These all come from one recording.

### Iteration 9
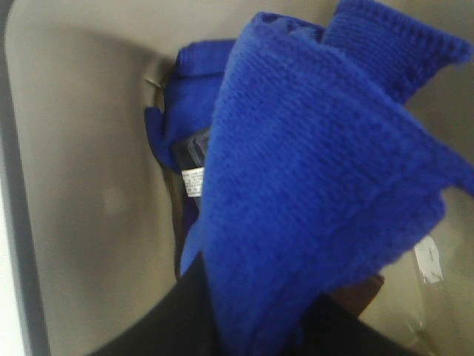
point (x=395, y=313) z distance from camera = 37.1 centimetres.
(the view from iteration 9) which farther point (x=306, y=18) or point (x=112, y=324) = Point (x=306, y=18).
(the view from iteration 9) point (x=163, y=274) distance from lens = 36.1 centimetres.

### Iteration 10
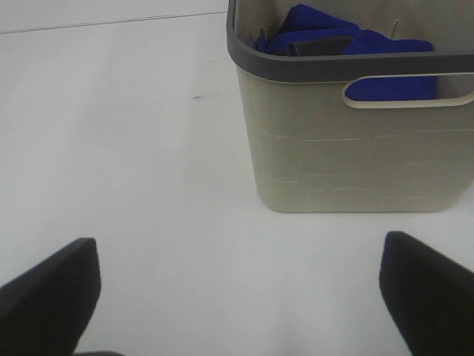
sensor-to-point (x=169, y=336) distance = 34.0 centimetres.
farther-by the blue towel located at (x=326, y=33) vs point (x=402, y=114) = 27.8 centimetres.
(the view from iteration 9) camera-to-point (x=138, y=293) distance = 30.7 centimetres.
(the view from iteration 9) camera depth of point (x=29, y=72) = 23.5 centimetres.
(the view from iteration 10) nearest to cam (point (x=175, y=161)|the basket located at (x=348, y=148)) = The basket located at (x=348, y=148).
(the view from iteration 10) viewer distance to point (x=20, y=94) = 58.6 centimetres.
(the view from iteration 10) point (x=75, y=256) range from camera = 10.4 centimetres.
